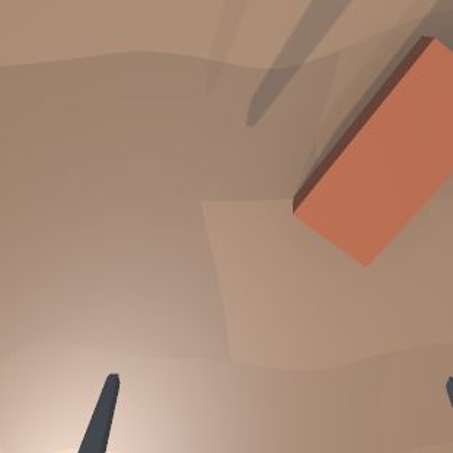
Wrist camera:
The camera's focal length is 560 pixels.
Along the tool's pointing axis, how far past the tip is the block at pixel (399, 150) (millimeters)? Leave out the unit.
39
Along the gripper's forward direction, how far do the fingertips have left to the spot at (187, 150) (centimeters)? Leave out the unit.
6
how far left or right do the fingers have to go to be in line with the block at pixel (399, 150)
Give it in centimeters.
right: 3
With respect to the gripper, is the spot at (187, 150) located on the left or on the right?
left
